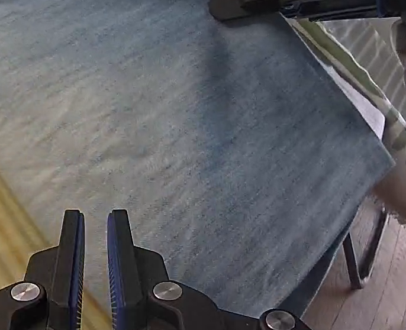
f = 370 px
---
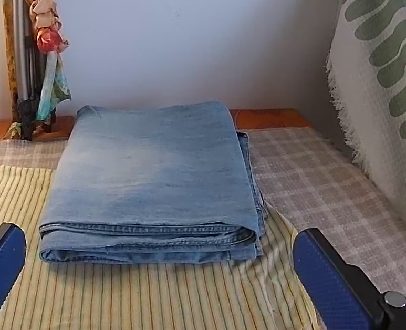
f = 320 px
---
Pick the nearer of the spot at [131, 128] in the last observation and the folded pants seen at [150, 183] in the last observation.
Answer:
The folded pants seen at [150, 183] in the last observation
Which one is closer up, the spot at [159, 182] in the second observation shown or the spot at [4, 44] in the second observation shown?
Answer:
The spot at [159, 182] in the second observation shown
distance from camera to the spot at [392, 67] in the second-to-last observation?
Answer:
869 mm
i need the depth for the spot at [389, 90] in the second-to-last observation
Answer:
827 mm
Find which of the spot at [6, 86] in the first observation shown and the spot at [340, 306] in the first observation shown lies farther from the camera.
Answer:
The spot at [340, 306] in the first observation shown
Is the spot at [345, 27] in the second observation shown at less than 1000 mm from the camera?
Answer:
Yes
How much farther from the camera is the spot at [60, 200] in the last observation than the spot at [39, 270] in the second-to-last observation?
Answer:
191 mm
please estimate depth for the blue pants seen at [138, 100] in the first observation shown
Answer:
154 mm
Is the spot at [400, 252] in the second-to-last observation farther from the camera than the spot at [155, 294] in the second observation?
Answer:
Yes
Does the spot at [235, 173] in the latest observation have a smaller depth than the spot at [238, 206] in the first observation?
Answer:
No
